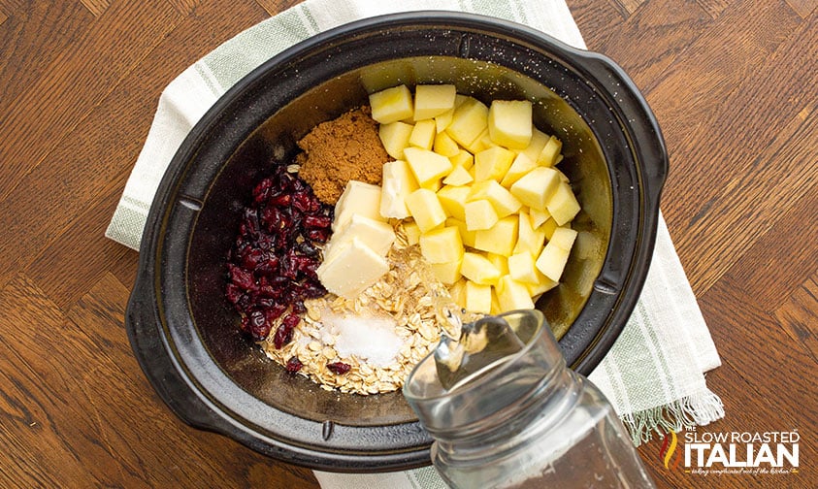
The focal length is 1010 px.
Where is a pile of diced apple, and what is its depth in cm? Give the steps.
Position in the image: (476, 193)
Endpoints: (405, 86), (542, 292)
Apparent span = √((542 − 405)² + (292 − 86)²) = 247 px
Real span ≈ 14.0 cm
Distance from the camera = focal length × real span ÷ apparent span = 1010 × 14.0 ÷ 247 = 57.2 cm
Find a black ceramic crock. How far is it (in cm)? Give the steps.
Position in the image: (274, 128)
Endpoints: (134, 349), (635, 89)
Apparent span = √((635 − 134)² + (349 − 89)²) = 564 px
Real span ≈ 30.0 cm
Distance from the camera = focal length × real span ÷ apparent span = 1010 × 30.0 ÷ 564 = 53.7 cm
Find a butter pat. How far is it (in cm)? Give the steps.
Position in the image: (351, 269)
Endpoints: (321, 281), (382, 256)
Apparent span = √((382 − 321)² + (281 − 256)²) = 66 px
Real span ≈ 3.7 cm
Distance from the camera = focal length × real span ÷ apparent span = 1010 × 3.7 ÷ 66 = 56.6 cm
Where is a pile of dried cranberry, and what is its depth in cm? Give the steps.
Position in the image: (277, 256)
Endpoints: (261, 340), (292, 175)
Apparent span = √((292 − 261)² + (340 − 175)²) = 168 px
Real span ≈ 9.7 cm
Distance from the camera = focal length × real span ÷ apparent span = 1010 × 9.7 ÷ 168 = 58.3 cm
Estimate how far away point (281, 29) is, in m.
0.595
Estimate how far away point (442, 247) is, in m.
0.568
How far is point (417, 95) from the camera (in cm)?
57.0
